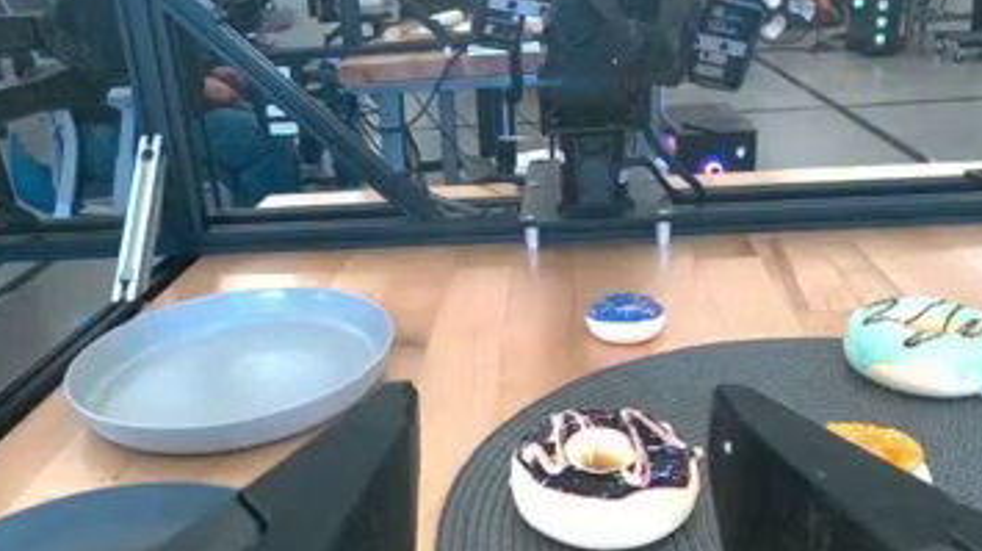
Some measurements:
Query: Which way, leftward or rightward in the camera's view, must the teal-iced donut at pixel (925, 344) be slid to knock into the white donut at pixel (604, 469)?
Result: Leftward.
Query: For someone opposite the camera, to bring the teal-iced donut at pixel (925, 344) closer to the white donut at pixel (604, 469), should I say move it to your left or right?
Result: Right.
